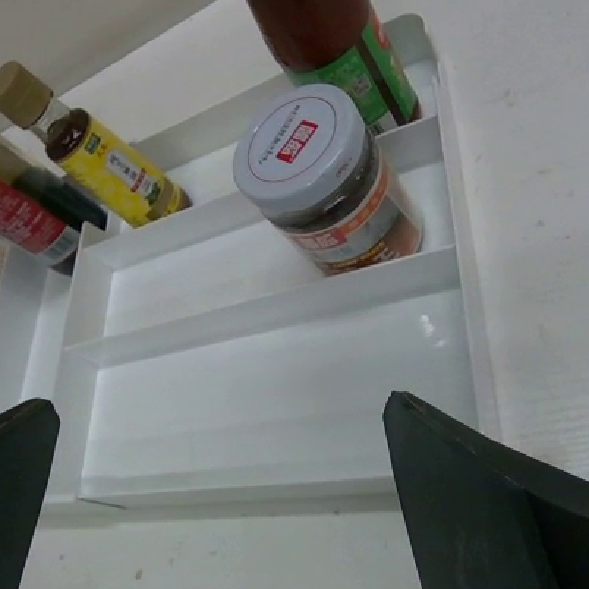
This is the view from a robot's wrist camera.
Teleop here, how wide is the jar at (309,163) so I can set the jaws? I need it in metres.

0.06 m

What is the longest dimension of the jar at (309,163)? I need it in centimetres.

9 cm

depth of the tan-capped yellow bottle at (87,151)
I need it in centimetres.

35 cm

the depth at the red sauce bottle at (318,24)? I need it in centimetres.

26 cm

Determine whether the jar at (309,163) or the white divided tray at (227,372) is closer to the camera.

the jar

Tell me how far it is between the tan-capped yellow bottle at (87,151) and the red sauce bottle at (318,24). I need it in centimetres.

16 cm

